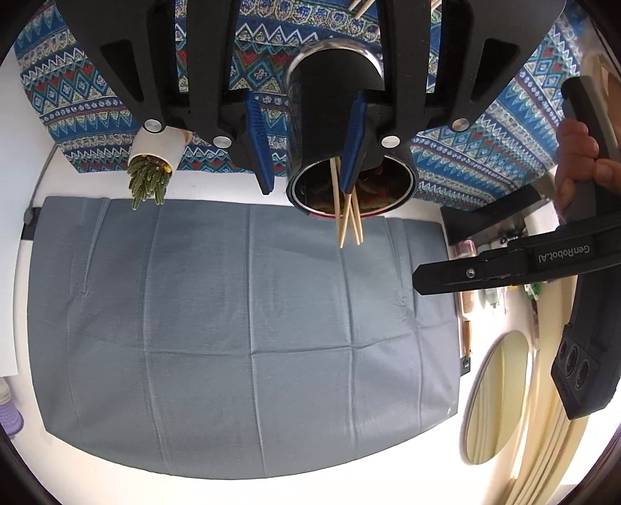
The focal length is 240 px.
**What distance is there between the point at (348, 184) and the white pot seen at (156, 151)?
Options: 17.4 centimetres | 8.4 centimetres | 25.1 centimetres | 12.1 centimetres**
25.1 centimetres

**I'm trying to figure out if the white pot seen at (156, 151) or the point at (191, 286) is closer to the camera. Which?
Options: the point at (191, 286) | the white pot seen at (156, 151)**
the white pot seen at (156, 151)

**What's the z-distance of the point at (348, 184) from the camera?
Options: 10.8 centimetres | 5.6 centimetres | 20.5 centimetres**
10.8 centimetres

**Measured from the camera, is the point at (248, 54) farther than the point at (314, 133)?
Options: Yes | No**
Yes

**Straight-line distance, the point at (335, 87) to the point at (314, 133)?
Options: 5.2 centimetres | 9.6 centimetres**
5.2 centimetres

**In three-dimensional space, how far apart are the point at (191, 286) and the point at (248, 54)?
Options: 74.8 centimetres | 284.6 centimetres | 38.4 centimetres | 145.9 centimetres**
38.4 centimetres

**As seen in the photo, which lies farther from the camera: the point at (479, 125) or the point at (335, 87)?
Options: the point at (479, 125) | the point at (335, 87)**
the point at (479, 125)

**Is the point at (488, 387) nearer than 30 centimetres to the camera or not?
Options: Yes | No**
No

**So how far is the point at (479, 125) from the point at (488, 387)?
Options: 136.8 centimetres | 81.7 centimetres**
81.7 centimetres

